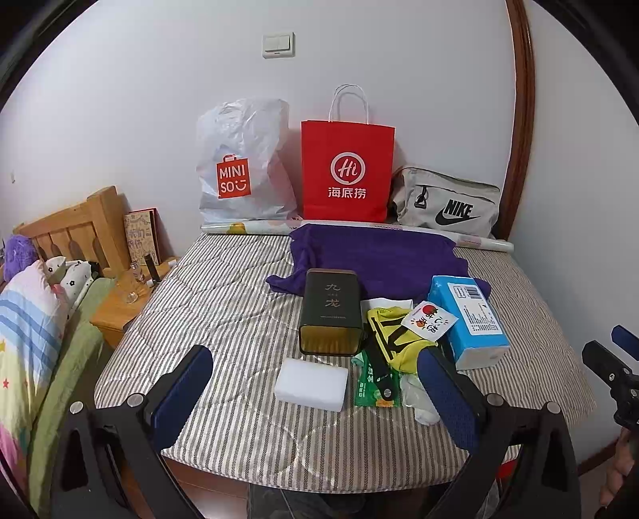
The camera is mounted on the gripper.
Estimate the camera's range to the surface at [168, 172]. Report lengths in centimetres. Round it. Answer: Approx. 66 centimetres.
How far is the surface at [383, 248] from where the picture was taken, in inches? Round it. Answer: Approx. 22 inches.
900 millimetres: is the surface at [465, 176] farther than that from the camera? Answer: Nope.
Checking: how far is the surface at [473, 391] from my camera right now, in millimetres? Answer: Approx. 67 millimetres.
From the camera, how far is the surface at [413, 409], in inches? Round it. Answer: Approx. 10 inches.
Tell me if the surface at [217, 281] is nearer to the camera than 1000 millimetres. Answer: Yep.
